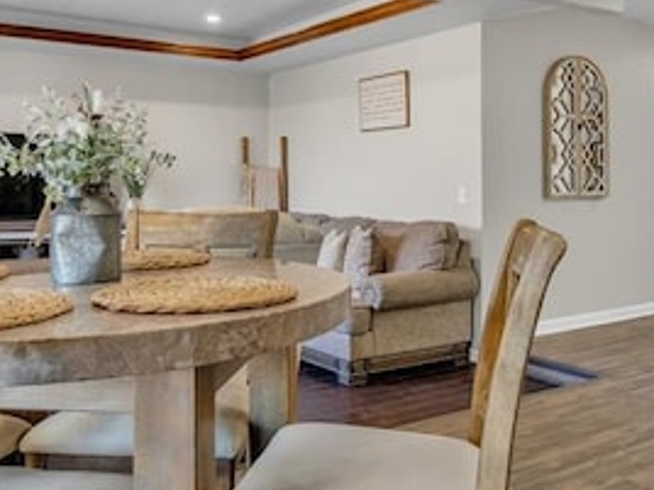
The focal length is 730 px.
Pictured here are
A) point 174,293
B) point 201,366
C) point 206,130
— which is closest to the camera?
point 201,366

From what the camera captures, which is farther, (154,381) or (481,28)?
(481,28)

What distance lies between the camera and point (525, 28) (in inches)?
198

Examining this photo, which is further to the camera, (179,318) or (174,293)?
(174,293)

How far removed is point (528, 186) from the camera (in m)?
5.10

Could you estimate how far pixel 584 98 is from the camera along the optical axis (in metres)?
5.39

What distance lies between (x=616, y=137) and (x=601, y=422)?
300 centimetres

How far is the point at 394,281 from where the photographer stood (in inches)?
170

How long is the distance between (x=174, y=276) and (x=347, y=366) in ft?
9.03

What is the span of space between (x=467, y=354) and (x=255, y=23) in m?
3.23

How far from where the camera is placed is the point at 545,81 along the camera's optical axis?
16.9 ft

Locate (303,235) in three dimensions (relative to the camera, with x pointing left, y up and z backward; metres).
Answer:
(0.15, 0.08, -5.14)

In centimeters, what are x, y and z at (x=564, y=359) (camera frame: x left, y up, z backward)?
(-150, -71, -453)

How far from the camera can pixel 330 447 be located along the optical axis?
1426 millimetres

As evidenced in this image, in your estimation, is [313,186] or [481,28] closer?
[481,28]

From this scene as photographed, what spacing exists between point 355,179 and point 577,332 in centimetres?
215

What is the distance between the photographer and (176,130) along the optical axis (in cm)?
676

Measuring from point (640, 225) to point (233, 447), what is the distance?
499 centimetres

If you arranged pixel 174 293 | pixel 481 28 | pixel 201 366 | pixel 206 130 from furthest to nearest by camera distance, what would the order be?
pixel 206 130, pixel 481 28, pixel 174 293, pixel 201 366

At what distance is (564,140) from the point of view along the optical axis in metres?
5.28

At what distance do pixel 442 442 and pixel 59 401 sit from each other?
0.74 metres

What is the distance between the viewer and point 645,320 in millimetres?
5675

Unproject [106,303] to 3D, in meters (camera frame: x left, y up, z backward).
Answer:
(0.36, -0.09, -1.24)
